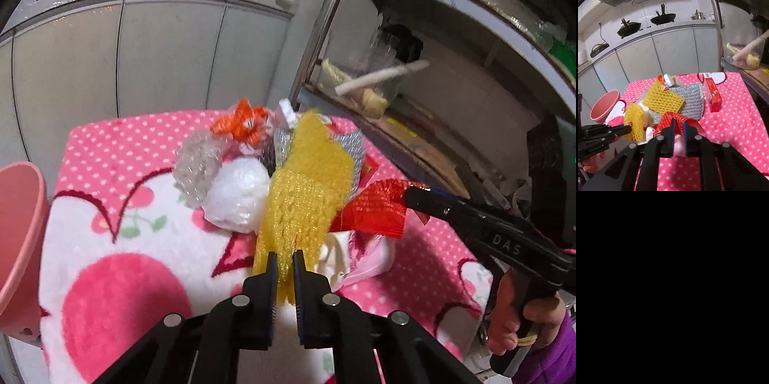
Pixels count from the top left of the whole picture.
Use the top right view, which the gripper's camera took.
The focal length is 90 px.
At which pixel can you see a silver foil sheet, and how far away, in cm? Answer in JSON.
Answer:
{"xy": [693, 101], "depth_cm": 19.2}

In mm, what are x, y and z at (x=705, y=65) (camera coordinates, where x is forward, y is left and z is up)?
(932, -353, 341)

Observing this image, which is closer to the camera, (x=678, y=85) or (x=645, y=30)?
(x=678, y=85)

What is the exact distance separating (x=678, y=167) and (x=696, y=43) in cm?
94.6

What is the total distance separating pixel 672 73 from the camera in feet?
3.128

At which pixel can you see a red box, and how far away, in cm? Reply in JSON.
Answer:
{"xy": [712, 94], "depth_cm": 20.7}

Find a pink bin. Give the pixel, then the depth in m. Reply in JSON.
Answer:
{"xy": [605, 106], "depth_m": 0.452}

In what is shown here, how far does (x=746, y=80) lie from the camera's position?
26.7 centimetres

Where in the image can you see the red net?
(678, 119)

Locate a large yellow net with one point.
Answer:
(664,101)

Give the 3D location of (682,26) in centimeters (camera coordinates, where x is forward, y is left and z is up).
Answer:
(66.1, -7.9, 64.4)

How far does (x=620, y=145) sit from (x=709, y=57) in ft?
3.404

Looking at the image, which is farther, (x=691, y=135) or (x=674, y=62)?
(x=674, y=62)

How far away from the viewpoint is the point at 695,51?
0.825 metres

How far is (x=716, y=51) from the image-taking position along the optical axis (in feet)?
2.753

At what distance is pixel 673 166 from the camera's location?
0.134 meters

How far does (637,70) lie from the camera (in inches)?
34.31

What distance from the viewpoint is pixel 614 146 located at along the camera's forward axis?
18.6cm

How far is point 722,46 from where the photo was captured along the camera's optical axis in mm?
375

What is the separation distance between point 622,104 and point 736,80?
45.4 centimetres

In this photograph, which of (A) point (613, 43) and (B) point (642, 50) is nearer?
(B) point (642, 50)

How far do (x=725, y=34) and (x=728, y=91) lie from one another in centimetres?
29.7

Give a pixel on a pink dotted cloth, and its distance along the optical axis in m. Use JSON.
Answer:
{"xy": [734, 117], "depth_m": 0.181}
